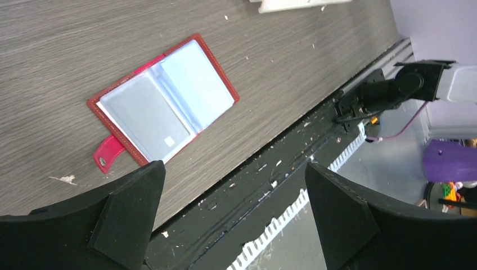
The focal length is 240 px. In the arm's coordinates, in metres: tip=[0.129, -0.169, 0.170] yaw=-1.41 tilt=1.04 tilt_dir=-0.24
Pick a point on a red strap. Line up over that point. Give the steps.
Red strap: at (111, 148)
Where the gripper would land: (158, 156)
Error right in the picture ≈ -0.050 m
Error up in the picture ≈ 0.009 m
Picture right, in the arm's axes = (cos(yaw), sin(yaw)) = (cos(-1.41), sin(-1.41)) = (0.160, -0.987)
Picture up, in the arm's axes = (-sin(yaw), cos(yaw)) = (0.987, 0.160)
Move = error right × picture right + error up × picture up = -0.050 × (0.160, -0.987) + 0.009 × (0.987, 0.160) = (0.001, 0.051) m
New position = tip + move = (0.129, -0.169) + (0.001, 0.051) = (0.130, -0.118) m
Length of the move = √(0.001² + 0.051²) = 0.051 m
Lined up already (within 0.02 m)? 0.051 ≥ 0.02, so no
